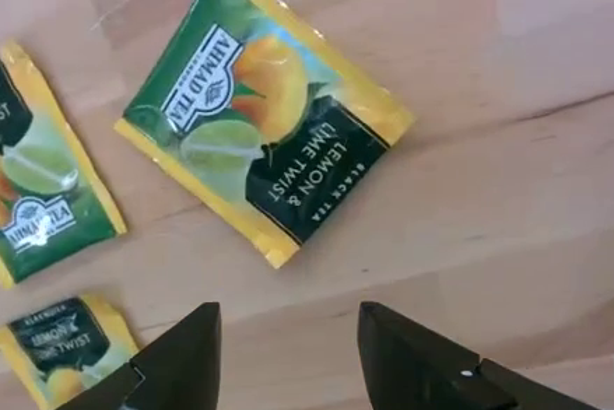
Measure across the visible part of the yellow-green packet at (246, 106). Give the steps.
Physical span ≈ 7.4 cm
Edge pixels: (171, 40), (347, 193)
Span in pixels = √((347 - 171)² + (193 - 40)²) = 233 px
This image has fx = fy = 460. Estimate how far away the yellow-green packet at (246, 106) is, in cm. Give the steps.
Depth = focal length × physical span / span in pixels = 460 × 7.4 / 233 = 14.6 cm
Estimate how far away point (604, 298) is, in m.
0.142
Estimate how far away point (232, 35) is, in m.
0.138
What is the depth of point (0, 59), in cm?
15.8
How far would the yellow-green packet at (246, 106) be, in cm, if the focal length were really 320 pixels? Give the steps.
Depth = focal length × physical span / span in pixels = 320 × 7.4 / 233 = 10.2 cm
